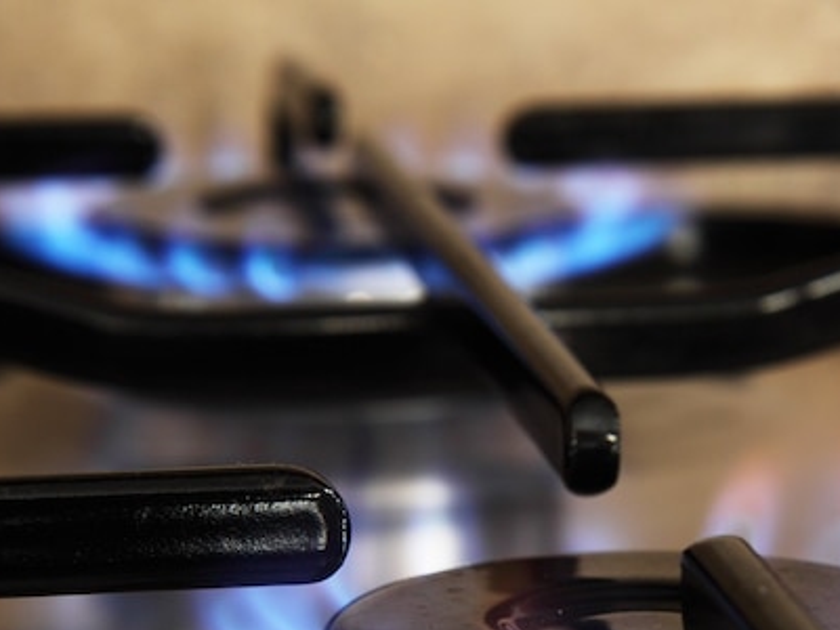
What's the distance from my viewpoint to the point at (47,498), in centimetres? About 32 centimetres
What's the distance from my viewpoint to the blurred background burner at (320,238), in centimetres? About 53 centimetres
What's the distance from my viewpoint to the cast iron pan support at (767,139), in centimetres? About 58 centimetres
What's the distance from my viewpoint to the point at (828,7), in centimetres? About 68 centimetres
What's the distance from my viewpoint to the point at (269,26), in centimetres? About 66 centimetres
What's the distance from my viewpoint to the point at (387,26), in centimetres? About 67 centimetres
